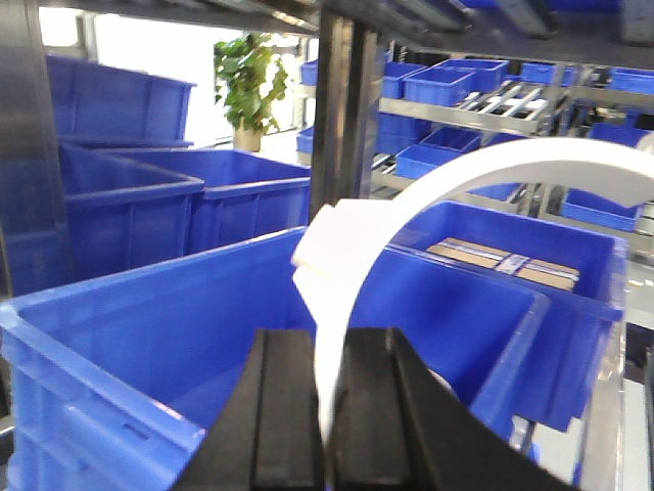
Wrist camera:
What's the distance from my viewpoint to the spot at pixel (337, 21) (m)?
0.788 m
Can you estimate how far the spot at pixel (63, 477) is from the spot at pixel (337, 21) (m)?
0.692 m
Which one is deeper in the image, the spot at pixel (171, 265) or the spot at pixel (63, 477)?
the spot at pixel (171, 265)
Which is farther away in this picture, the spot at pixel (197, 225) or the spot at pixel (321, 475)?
the spot at pixel (197, 225)
